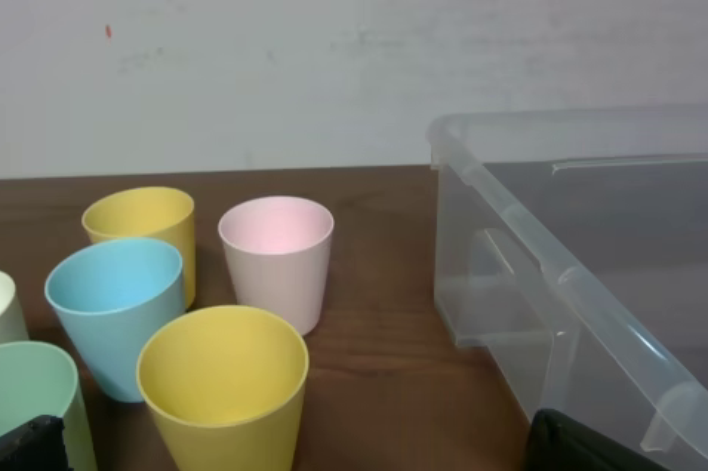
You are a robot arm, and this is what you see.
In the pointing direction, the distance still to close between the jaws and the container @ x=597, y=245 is 28 cm.
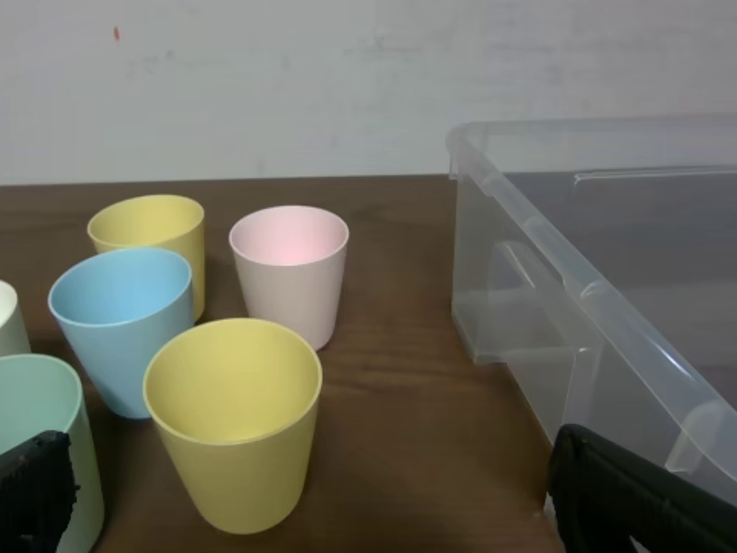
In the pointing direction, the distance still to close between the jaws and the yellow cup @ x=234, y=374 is 13 cm.
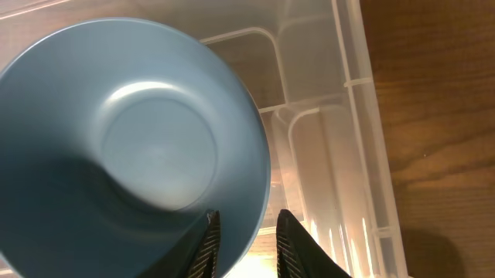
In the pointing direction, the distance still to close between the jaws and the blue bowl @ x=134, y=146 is 10 cm.
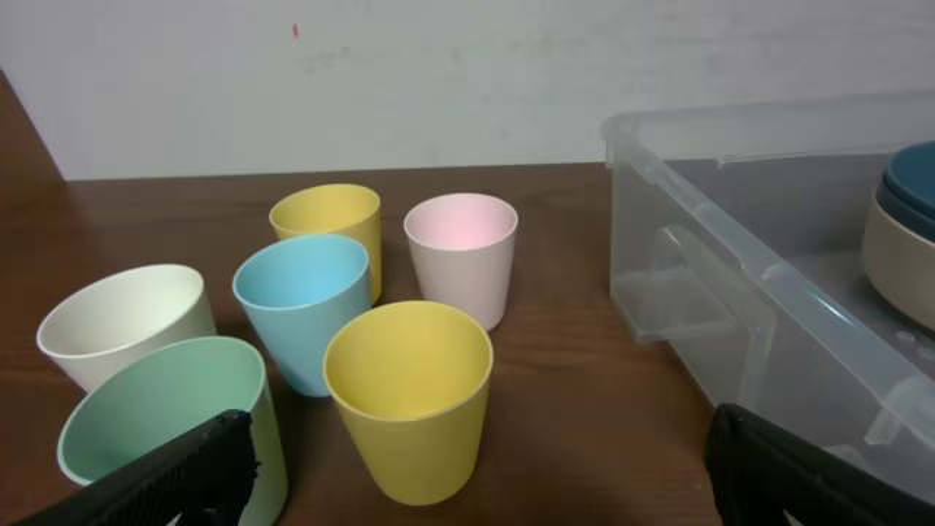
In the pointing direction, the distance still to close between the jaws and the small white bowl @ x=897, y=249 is 20 cm.
